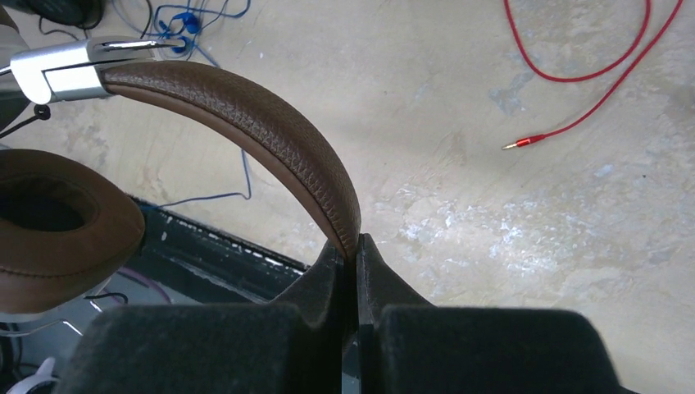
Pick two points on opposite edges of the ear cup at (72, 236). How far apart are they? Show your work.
True size: about 6.5 cm
Opposite edges: (72, 161), (72, 298)
Size in pixels = 298 - 161 = 137 px
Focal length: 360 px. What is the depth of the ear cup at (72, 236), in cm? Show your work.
Depth = focal length * true size / size in pixels = 360 * 6.5 / 137 = 17.1 cm
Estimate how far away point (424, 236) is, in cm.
39.8
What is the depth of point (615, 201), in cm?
33.2
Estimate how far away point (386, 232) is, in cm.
41.1
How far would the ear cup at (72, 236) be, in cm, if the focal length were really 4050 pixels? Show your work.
Depth = focal length * true size / size in pixels = 4050 * 6.5 / 137 = 192.2 cm
